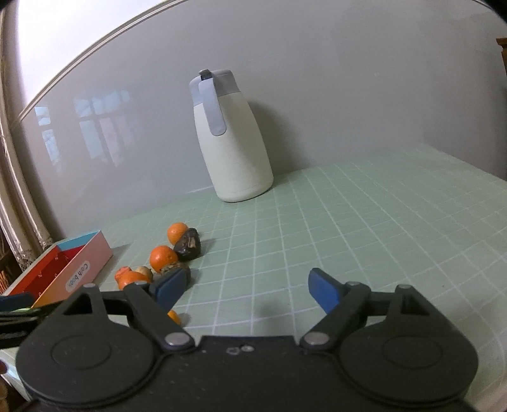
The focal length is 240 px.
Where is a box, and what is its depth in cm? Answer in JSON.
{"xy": [73, 262], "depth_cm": 30.3}
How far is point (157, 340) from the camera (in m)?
0.055
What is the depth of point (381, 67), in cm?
43.1
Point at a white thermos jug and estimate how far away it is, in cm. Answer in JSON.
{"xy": [231, 143], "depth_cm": 42.1}
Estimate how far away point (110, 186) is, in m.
0.624
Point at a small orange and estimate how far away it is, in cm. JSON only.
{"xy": [176, 229], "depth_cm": 35.7}
